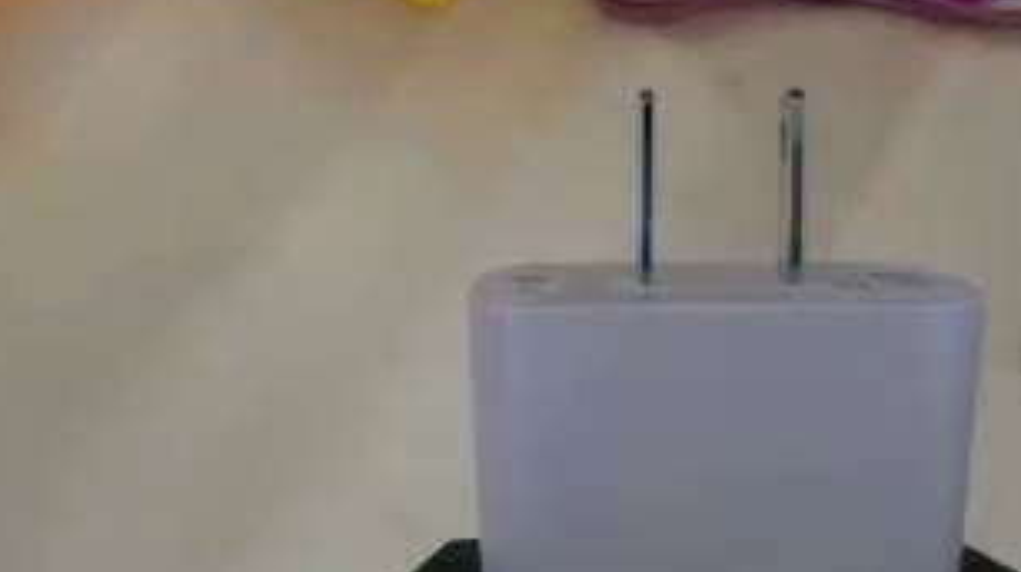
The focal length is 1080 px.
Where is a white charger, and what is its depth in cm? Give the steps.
Position in the image: (723, 407)
Edges: (477, 445), (969, 445)
Apparent size = 969 − 477 = 492 px
Actual size ≈ 3.8 cm
Distance from the camera = focal length × actual size ÷ apparent size = 1080 × 3.8 ÷ 492 = 8.3 cm
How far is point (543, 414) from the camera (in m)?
0.080
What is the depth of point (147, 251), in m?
0.306
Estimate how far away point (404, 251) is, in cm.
30.3
